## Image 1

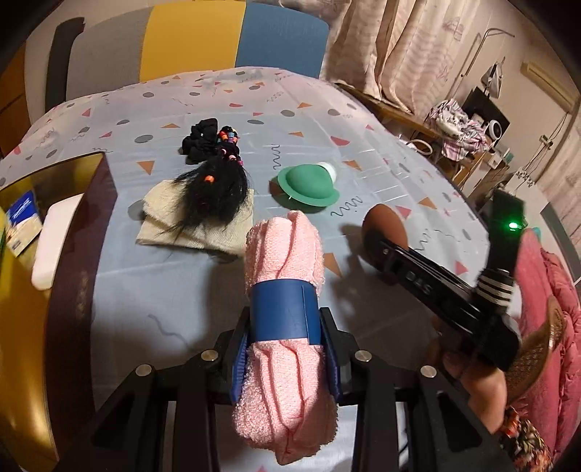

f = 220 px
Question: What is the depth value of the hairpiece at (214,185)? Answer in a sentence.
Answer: I'd say 160 mm.

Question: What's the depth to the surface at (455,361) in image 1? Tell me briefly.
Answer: Depth: 114 mm.

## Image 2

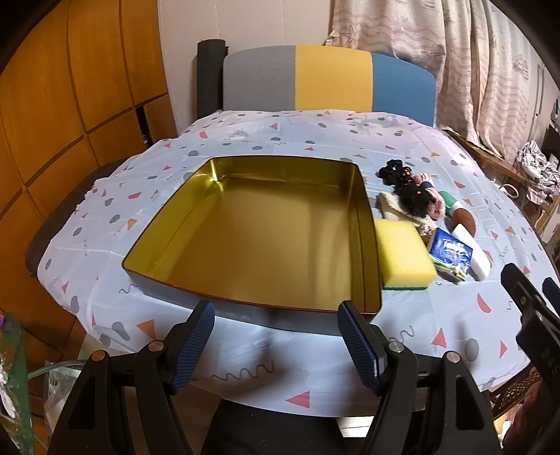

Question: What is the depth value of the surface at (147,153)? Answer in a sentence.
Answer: That's 583 mm.

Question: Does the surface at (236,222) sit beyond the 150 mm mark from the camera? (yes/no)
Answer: yes

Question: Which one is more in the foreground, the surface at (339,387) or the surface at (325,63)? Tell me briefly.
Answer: the surface at (339,387)

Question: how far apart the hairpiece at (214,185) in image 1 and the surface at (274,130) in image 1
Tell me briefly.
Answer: Somewhere around 254 mm.

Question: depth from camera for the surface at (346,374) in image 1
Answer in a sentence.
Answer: Its depth is about 69 mm.

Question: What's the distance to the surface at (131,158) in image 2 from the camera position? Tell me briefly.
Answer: Roughly 610 mm.

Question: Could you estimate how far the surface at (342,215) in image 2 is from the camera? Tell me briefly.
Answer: Roughly 319 mm from the viewpoint.

